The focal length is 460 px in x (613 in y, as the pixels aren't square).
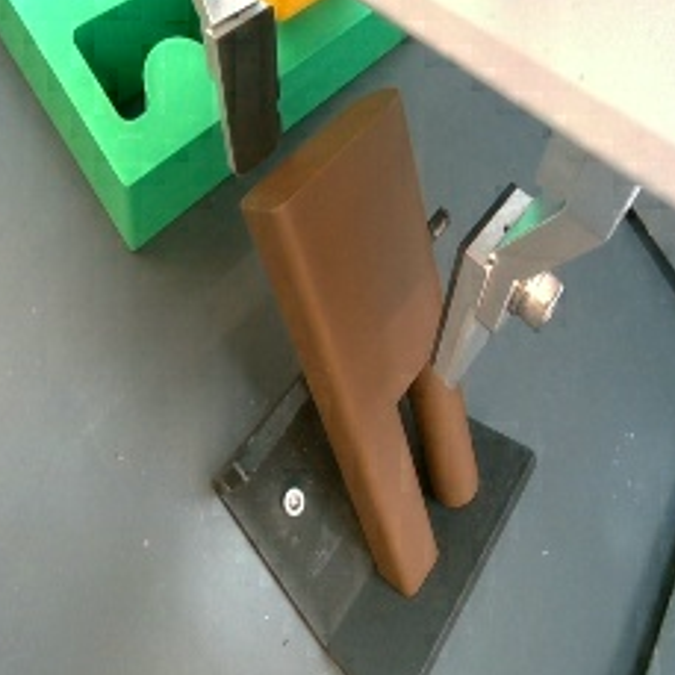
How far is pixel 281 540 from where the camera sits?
0.691 ft

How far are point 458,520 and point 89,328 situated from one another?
0.613 feet

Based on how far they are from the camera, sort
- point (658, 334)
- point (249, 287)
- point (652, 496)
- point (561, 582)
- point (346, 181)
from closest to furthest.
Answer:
1. point (346, 181)
2. point (249, 287)
3. point (561, 582)
4. point (652, 496)
5. point (658, 334)

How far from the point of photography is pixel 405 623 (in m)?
0.204

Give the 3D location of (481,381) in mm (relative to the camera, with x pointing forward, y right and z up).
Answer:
(278, 86, -20)

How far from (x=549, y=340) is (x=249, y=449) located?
0.745 feet

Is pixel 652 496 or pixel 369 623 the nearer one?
pixel 369 623

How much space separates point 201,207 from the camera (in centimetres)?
23.8

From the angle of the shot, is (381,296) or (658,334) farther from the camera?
(658,334)

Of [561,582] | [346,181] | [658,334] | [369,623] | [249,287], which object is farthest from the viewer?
[658,334]

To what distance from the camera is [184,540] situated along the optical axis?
203mm

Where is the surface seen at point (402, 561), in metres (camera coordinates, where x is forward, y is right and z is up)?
(0.198, 0.028, -0.072)

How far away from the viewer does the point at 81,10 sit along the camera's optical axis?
185 millimetres

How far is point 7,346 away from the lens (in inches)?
7.62

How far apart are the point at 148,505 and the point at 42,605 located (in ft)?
0.156

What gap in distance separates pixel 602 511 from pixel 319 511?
0.616 feet

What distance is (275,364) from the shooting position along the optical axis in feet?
0.772

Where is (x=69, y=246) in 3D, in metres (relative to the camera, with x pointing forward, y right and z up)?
(0.211, -0.127, 0.032)

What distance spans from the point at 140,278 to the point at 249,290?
0.053 m

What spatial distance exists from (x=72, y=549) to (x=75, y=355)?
0.063 meters

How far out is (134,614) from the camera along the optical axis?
19.0 cm

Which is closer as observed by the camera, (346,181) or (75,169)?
(346,181)

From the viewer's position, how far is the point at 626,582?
0.935 feet
